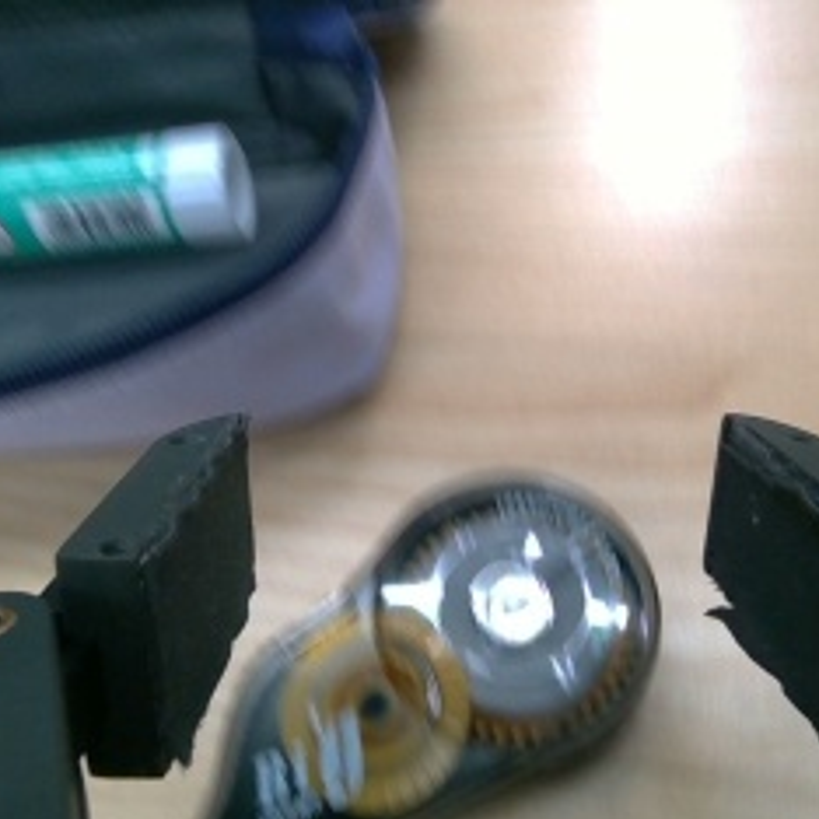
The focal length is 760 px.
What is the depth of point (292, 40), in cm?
18.6
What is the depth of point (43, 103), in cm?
20.7
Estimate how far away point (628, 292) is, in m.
0.18
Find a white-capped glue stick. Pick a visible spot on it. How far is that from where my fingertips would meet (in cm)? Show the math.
Where the fingertips would meet: pixel (477, 477), depth: about 11.2 cm
White-capped glue stick: pixel (145, 190), depth: about 17.8 cm
Ahead = object depth - fingertip depth = 17.8 - 11.2 = 6.6 cm
Right of the fingertips: about -7.3 cm
Down from the fingertips: about -6.2 cm
Distance = sqrt(ahead^2 + right^2 + down^2) = sqrt(6.6^2 + (-7.3)^2 + (-6.2)^2) = 11.6 cm
